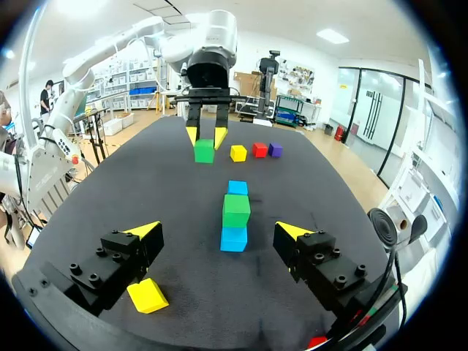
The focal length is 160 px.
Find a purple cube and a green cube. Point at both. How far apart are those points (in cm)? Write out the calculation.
Purple cube: at (275, 150), depth ≈ 41.5 cm
Green cube: at (236, 206), depth ≈ 17.5 cm
Difference across the image ≈ 16.2 cm
Depth difference = 41.5 − 17.5 = 24.0 cm
Distance = √(difference across the image² + depth difference²) = √(16.2² + 24.0²) = 29.0 cm
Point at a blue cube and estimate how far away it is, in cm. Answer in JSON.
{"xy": [232, 237], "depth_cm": 17.3}
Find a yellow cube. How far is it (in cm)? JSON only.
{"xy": [147, 292], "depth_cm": 9.8}
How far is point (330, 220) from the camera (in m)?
0.23
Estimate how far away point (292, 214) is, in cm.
24.6
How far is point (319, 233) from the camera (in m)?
0.07
